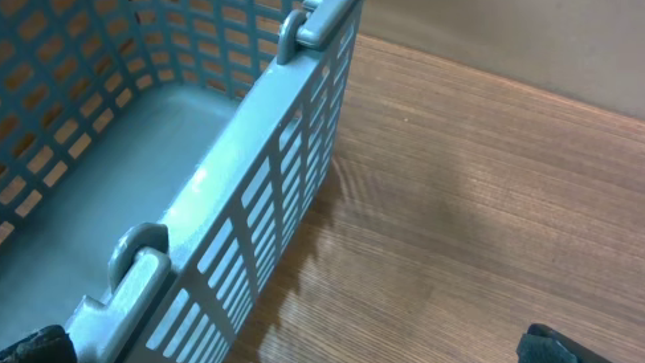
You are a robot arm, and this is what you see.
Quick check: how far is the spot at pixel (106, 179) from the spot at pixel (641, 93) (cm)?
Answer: Roughly 56.3 centimeters.
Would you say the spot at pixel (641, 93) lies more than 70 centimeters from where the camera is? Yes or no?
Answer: No.
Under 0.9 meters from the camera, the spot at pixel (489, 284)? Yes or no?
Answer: Yes.
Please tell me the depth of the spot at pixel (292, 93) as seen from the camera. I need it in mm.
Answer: Roughly 148 millimeters.
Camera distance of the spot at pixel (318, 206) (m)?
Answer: Roughly 0.438 meters.
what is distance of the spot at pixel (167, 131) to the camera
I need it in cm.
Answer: Roughly 45.1 centimeters.
